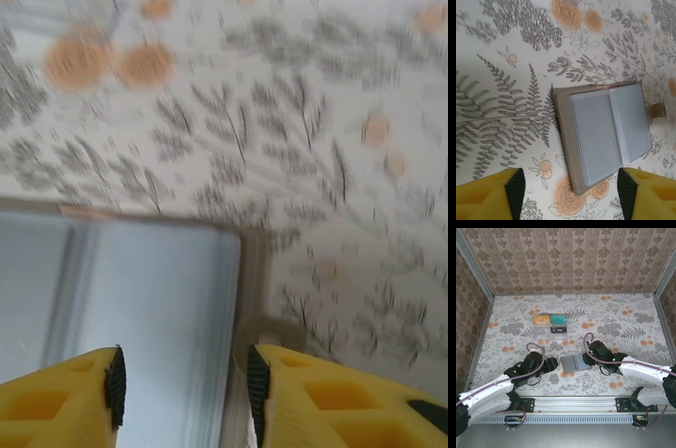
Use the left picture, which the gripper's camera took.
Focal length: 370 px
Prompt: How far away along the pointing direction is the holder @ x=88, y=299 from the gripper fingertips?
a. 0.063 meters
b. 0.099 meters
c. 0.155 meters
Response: a

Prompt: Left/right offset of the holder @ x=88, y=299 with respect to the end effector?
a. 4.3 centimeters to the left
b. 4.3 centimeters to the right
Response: a

